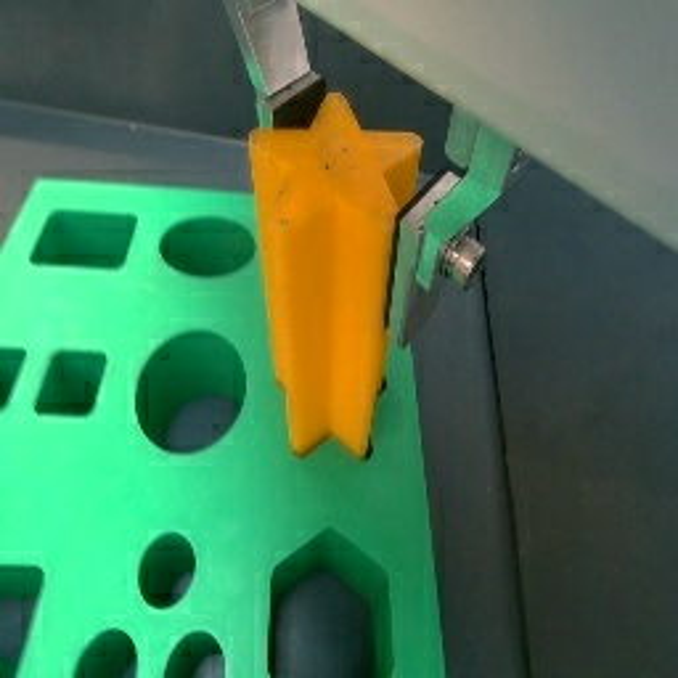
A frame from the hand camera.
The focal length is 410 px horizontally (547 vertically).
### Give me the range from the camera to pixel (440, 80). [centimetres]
7.6 cm

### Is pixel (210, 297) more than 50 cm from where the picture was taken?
no

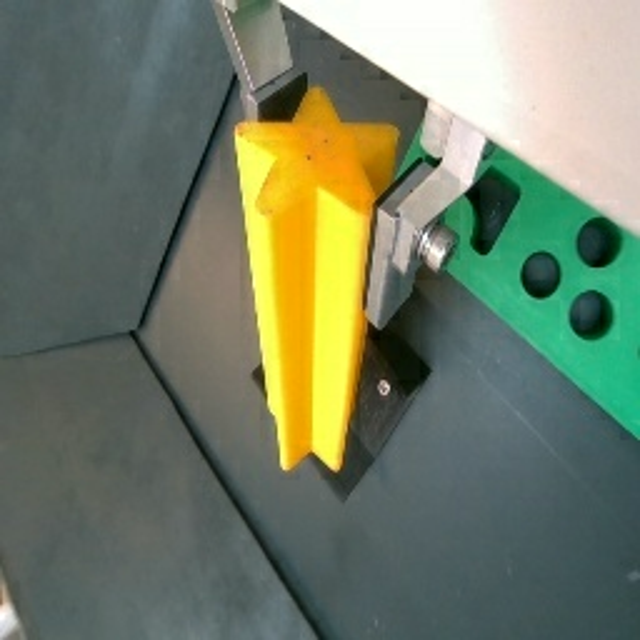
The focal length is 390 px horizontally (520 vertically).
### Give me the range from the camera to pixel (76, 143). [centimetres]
39.9 cm

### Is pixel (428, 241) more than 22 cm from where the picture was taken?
no

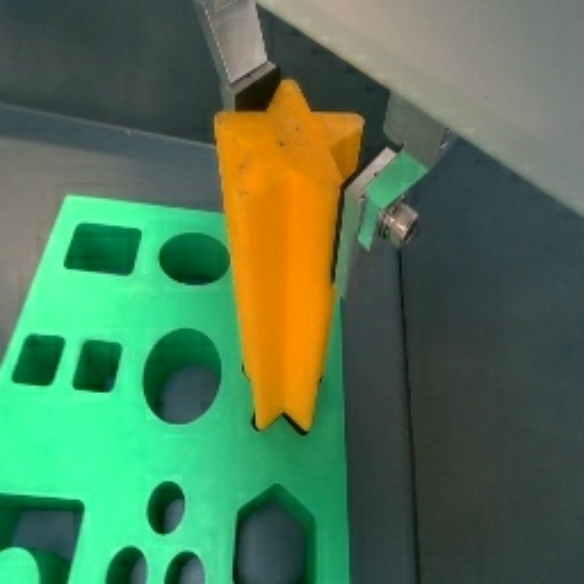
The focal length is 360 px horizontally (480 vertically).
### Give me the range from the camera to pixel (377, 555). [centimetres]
25.6 cm

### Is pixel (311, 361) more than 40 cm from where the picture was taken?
no

